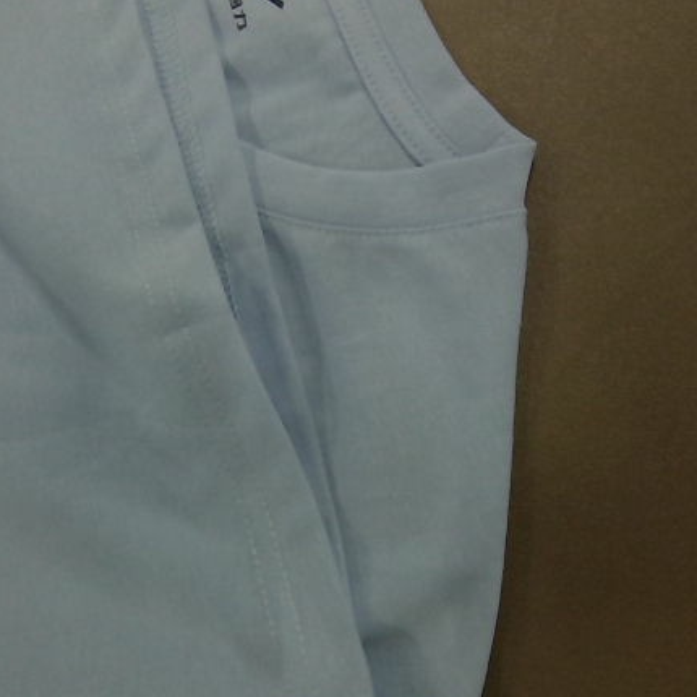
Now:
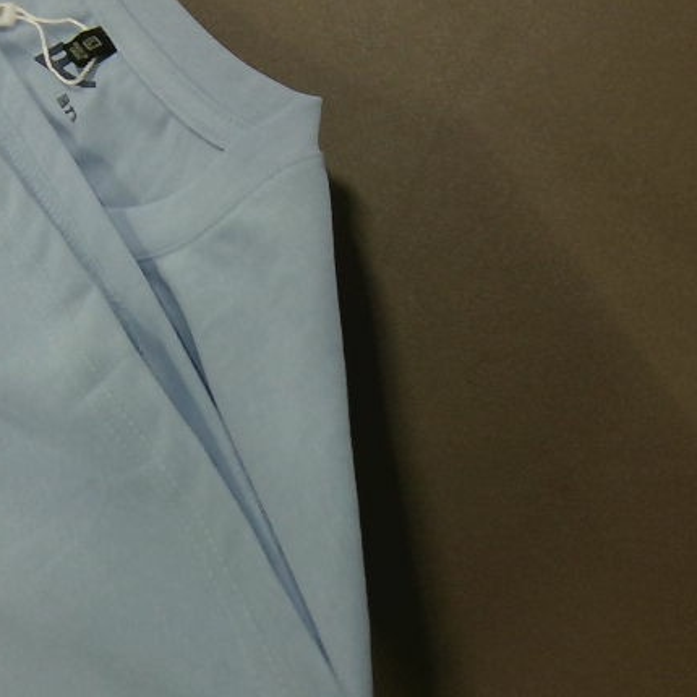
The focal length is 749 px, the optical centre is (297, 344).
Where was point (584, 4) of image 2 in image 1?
out of view
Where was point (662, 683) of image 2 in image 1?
out of view
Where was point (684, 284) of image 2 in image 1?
out of view
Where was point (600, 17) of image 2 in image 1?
out of view
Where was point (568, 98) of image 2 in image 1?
out of view
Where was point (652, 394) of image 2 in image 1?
out of view
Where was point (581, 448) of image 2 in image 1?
out of view
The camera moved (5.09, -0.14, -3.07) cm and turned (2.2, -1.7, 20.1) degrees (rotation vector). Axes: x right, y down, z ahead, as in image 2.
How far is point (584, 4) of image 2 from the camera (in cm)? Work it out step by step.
Match in image 1: out of view, so can't triangulate
Depth by eye ≈ 21.1 cm
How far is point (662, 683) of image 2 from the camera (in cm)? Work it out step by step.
Match in image 1: out of view, so can't triangulate
Depth by eye ≈ 18.5 cm
